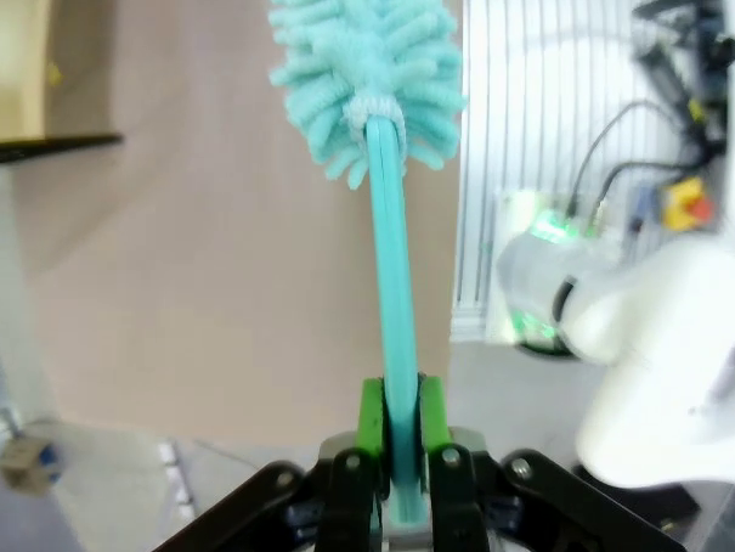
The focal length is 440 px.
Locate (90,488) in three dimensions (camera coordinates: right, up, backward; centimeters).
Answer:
(-134.5, -102.1, -166.1)

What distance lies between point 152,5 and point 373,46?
0.442m

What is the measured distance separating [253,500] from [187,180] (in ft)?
1.483

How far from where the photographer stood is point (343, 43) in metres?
0.133

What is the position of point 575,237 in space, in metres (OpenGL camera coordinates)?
(0.289, 0.054, -0.568)

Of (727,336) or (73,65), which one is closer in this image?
(727,336)

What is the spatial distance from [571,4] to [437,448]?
0.716m

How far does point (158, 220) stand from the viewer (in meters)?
0.482

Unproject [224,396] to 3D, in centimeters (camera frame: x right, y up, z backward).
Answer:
(-19.2, -16.1, -55.4)

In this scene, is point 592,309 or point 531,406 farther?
point 531,406

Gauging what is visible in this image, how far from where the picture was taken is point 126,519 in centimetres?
172.0

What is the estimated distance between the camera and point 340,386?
21.96 inches

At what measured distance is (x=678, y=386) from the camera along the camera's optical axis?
0.308 meters

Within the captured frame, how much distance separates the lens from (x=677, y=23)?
54.2 cm

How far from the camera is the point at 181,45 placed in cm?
42.3

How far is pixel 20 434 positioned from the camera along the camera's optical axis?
1.582 meters

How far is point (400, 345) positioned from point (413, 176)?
381 mm

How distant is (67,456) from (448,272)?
2044 mm

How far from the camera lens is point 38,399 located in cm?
152.5

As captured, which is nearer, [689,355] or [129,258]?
[689,355]

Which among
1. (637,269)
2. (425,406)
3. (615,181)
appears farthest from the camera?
(615,181)

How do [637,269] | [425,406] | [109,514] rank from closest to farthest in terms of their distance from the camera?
[425,406] < [637,269] < [109,514]

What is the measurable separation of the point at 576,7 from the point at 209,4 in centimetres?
54.0
